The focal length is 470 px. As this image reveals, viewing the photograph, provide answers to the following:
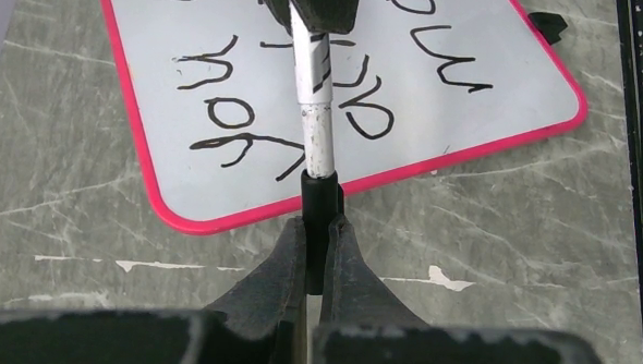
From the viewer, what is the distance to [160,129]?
0.25 metres

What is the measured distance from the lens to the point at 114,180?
486 millimetres

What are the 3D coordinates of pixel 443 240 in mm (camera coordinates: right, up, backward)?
(89, -43, -342)

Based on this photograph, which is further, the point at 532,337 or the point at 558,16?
the point at 558,16

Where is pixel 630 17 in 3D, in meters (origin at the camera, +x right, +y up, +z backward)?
(0.227, 0.121, -0.331)

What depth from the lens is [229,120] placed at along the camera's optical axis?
255 millimetres

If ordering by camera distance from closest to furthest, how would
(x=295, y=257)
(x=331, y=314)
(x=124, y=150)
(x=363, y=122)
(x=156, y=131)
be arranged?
1. (x=331, y=314)
2. (x=295, y=257)
3. (x=156, y=131)
4. (x=363, y=122)
5. (x=124, y=150)

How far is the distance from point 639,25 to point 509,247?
0.19 meters

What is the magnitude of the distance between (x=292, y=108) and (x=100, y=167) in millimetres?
318

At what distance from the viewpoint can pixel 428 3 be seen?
32.5cm

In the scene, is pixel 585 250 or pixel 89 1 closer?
pixel 585 250

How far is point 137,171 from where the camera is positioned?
47.8 centimetres

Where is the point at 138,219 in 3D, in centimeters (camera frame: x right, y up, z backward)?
(-17.4, -3.6, -45.9)

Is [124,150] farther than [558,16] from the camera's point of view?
Yes

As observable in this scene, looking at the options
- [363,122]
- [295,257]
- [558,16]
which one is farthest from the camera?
[558,16]

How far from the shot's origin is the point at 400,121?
272 millimetres

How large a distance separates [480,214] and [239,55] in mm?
199

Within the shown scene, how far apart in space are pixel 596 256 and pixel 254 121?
0.775 feet

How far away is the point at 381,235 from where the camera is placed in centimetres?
36.1

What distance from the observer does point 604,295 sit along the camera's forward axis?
0.29 m

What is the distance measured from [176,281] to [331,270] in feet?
1.16

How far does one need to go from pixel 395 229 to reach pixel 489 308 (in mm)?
88

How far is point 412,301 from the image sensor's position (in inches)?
13.32
